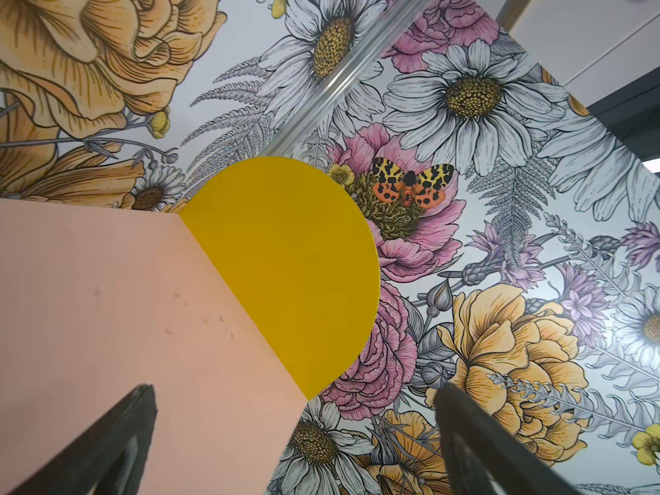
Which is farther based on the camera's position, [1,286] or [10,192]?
[10,192]

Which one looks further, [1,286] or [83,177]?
[83,177]

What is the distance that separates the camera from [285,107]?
54.8 cm

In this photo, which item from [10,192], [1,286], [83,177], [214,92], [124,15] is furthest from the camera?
[214,92]

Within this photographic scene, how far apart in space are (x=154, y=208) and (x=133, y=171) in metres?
0.113

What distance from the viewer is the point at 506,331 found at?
0.601 m

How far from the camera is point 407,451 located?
2.125ft

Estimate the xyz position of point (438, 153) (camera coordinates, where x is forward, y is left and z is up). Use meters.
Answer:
(0.592, -0.209, 0.176)

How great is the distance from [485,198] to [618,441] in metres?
0.462

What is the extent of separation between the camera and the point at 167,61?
0.299 meters

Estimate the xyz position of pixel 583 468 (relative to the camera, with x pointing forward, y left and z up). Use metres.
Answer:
(0.601, -0.458, -0.379)

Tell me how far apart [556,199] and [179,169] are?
671mm

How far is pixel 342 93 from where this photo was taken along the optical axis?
0.603m

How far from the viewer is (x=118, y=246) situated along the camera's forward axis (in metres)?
0.178

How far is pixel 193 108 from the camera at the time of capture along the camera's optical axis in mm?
377

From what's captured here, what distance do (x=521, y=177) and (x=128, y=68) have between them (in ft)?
2.101

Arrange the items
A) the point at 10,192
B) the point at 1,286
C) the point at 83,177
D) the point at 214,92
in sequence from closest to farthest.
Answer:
the point at 1,286 < the point at 10,192 < the point at 83,177 < the point at 214,92

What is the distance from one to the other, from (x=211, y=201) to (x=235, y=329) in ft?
0.367

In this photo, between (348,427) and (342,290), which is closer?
(342,290)

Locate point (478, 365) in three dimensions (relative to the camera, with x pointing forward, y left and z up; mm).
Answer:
(614, -287, -216)

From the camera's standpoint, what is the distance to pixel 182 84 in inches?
13.22

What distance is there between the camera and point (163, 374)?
0.488 ft

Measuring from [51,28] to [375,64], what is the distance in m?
0.536
